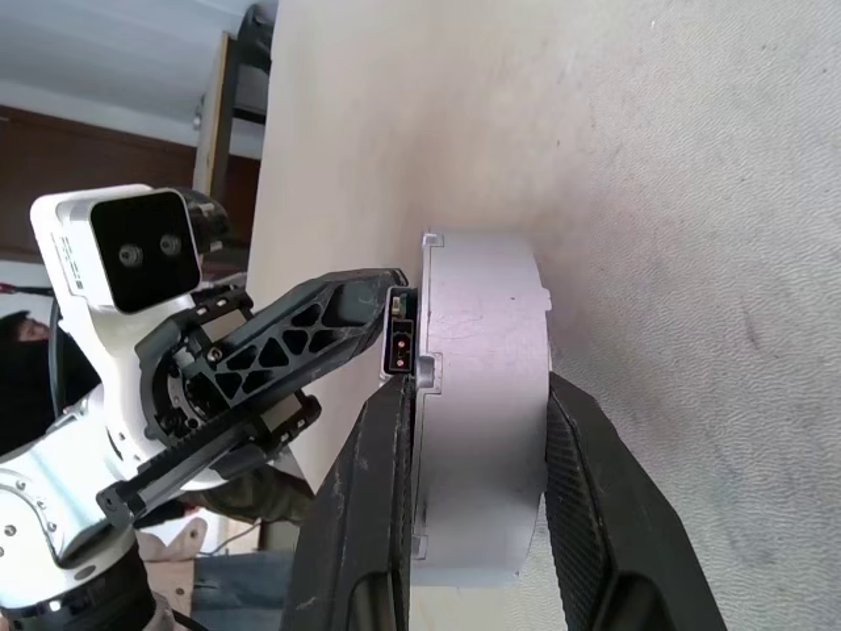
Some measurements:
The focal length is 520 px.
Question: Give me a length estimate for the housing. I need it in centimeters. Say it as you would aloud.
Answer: seven centimetres

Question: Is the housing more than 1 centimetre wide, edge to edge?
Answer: yes

